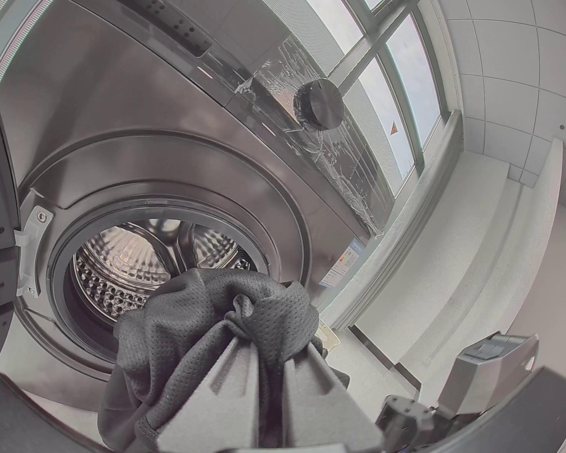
Distance from camera: which is greater, the surface at column 420, row 233 or the surface at column 243, row 110?
[A] the surface at column 243, row 110 [B] the surface at column 420, row 233
=> [B]
Distance from camera: which is greater, the surface at column 423, row 111 or the surface at column 350, row 191?
[A] the surface at column 350, row 191 [B] the surface at column 423, row 111
=> [B]
Distance from camera: which is greater, the surface at column 285, row 166 or the surface at column 353, row 174?
[A] the surface at column 285, row 166 [B] the surface at column 353, row 174
=> [B]
What is the depth value of the surface at column 420, row 111?
[A] 1.51 m [B] 3.11 m [C] 6.43 m
=> [A]
Work out how far the surface at column 285, row 166 is from the surface at column 423, row 111.
[A] 2.18 m [B] 1.26 m
=> [A]
